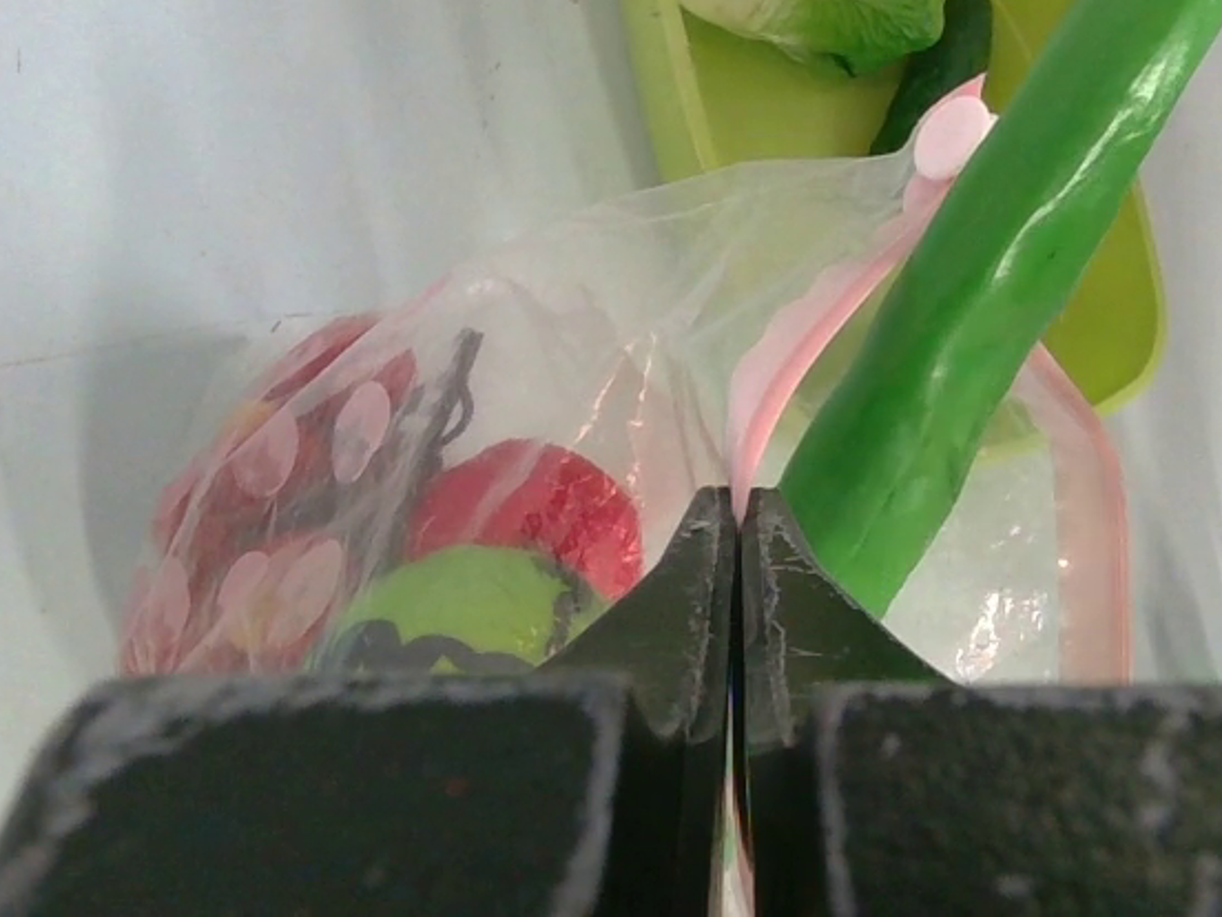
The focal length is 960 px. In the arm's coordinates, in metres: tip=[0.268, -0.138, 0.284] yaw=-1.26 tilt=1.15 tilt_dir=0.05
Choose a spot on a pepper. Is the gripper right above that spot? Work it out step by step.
Pepper: pixel (879, 464)
Where the gripper would land: (409, 560)
Error right in the picture ≈ 0.022 m
Error up in the picture ≈ 0.007 m
Picture right, in the arm's axes = (cos(yaw), sin(yaw)) = (cos(-1.26), sin(-1.26)) = (0.306, -0.952)
Picture up, in the arm's axes = (-sin(yaw), cos(yaw)) = (0.952, 0.306)
Move = error right × picture right + error up × picture up = 0.022 × (0.306, -0.952) + 0.007 × (0.952, 0.306) = (0.013, -0.019) m
Goal = tip + move = (0.268, -0.138) + (0.013, -0.019) = (0.281, -0.157) m
Length of the move = √(0.013² + (-0.019)²) = 0.023 m
Lined up (within 0.02 m)? 0.023 ≥ 0.02, so no
